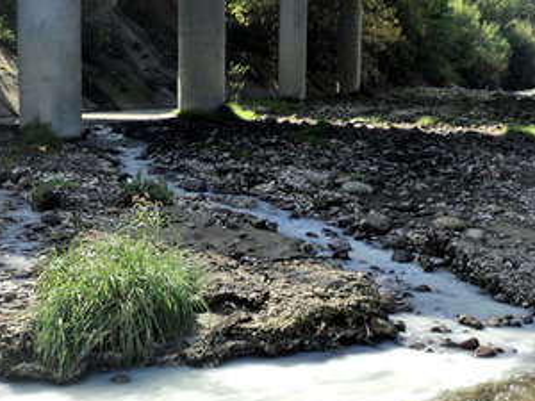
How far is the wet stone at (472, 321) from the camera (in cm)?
783.2
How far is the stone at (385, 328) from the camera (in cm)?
756.6
